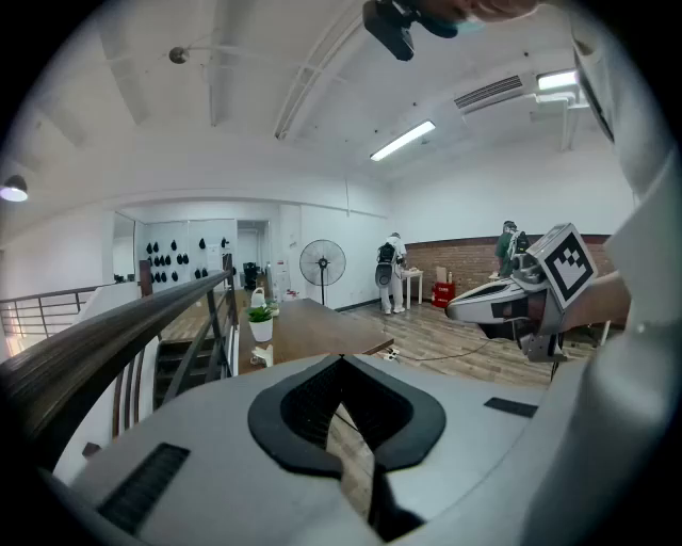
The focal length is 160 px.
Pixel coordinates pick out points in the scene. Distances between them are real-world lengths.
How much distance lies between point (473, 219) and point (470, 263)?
87.1 centimetres

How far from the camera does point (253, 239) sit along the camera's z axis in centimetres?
446.5

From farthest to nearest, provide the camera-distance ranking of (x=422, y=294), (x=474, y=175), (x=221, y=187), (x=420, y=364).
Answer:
(x=422, y=294) > (x=474, y=175) > (x=221, y=187) > (x=420, y=364)

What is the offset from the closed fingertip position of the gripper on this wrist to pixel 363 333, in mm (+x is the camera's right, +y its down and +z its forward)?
(103, 237, 604)

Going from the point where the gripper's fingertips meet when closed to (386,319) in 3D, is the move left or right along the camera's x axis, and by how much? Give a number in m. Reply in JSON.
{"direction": "right", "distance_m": 0.809}

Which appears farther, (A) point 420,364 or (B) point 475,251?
(B) point 475,251

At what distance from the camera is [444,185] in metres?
2.754

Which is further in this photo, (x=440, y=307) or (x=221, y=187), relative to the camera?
(x=440, y=307)

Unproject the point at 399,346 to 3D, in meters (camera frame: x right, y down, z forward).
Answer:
(0.743, 0.945, 1.842)

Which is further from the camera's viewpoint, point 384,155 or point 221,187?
point 384,155

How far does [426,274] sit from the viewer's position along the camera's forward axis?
3398 millimetres

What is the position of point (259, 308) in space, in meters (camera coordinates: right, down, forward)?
(-0.359, 0.166, 0.656)

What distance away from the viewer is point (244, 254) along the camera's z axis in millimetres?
4357

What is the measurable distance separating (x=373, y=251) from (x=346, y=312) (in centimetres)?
152.5

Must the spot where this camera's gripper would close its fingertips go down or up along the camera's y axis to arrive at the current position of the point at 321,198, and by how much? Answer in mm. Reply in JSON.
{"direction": "up", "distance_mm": 1443}

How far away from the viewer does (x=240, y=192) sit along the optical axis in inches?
83.94

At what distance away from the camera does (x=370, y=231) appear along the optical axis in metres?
3.561

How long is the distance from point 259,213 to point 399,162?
3748 millimetres

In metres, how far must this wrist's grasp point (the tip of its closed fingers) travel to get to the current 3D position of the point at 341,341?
0.588

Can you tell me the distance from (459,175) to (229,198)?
13.908 ft

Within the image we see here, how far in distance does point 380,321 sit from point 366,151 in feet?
11.133

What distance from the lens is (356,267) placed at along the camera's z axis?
3376 millimetres

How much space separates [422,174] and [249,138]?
11.880 ft

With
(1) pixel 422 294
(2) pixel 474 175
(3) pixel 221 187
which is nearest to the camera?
(3) pixel 221 187

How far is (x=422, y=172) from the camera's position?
307.9 cm

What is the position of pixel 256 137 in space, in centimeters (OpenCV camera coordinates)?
(-149.6, -240.0, 214.3)

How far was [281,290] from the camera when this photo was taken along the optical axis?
3.588m
